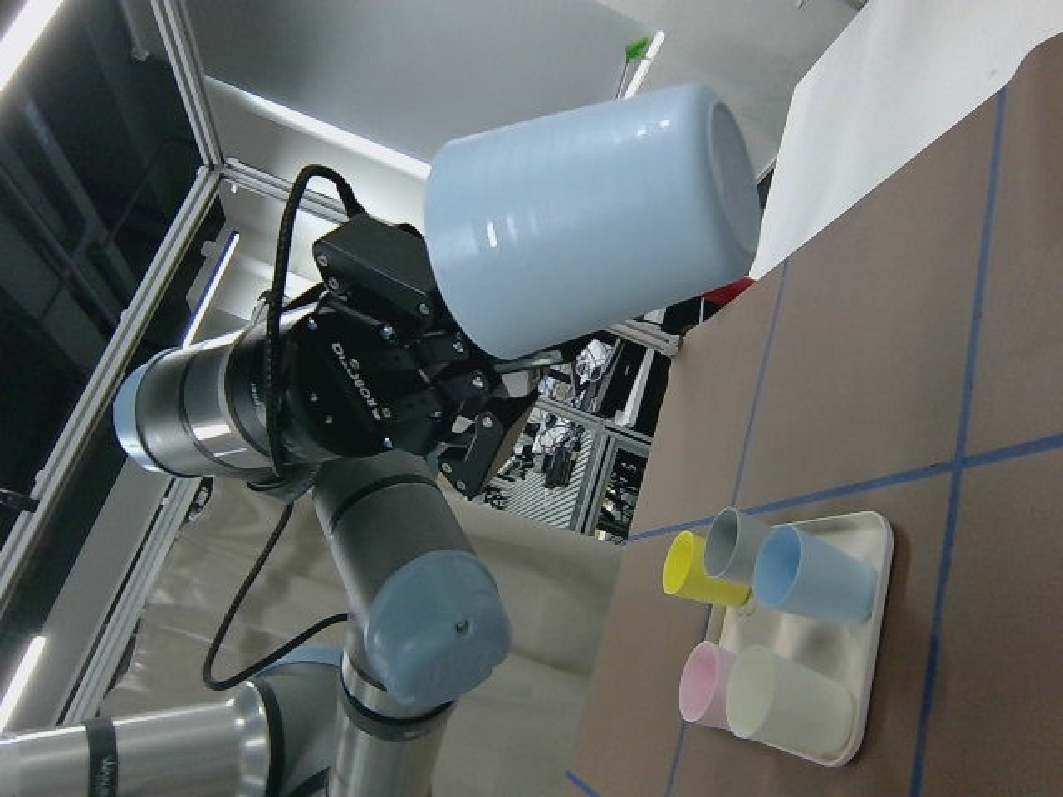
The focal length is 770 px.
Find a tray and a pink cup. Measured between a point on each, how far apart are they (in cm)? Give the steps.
Tray: at (839, 651), depth: about 68.1 cm
Pink cup: at (703, 684), depth: about 74.7 cm
Offset in the image plane: about 11.9 cm
Depth offset = 74.7 - 68.1 = 6.6 cm
Distance = sqrt(offset in the image plane^2 + depth offset^2) = sqrt(11.9^2 + 6.6^2) = 13.6 cm
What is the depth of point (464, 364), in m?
0.321
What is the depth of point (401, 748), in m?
0.489
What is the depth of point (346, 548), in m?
0.493
